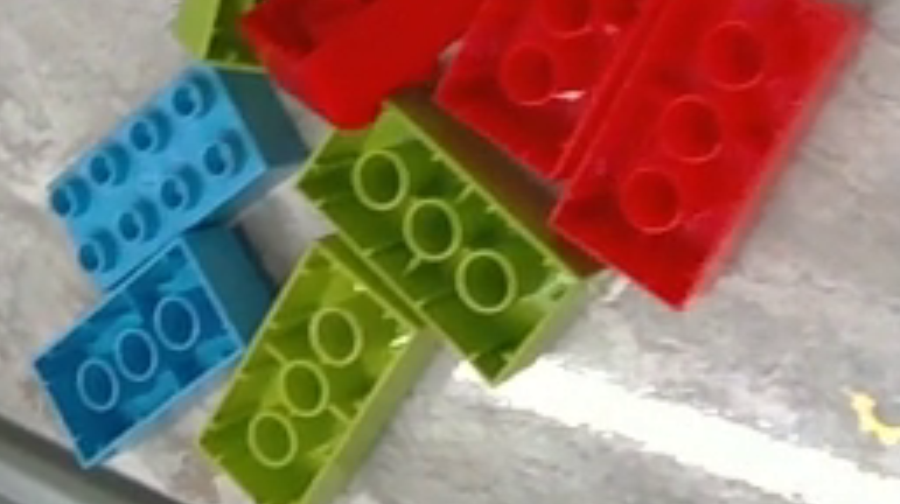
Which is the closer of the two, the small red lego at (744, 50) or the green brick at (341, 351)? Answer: small red lego
